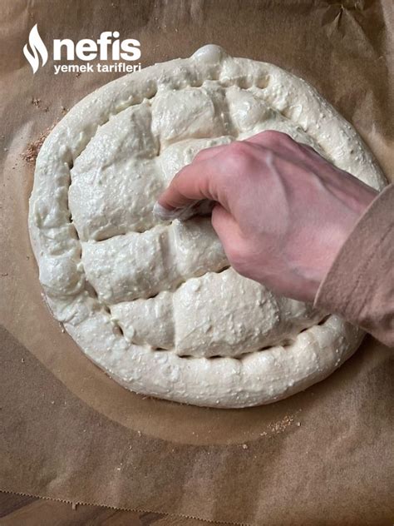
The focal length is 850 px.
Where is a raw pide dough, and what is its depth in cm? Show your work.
Position in the image: (176, 263)
Edges: (154, 66), (209, 405)
Span in the image = sqrt((209 - 154)^2 + (405 - 66)^2) = 343 px
Actual span: about 25.0 cm
Distance from the camera = focal length * actual span / span in the image = 850 * 25.0 / 343 = 62.0 cm
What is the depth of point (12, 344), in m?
0.656
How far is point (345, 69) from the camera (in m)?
0.699
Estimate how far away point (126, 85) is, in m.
0.651
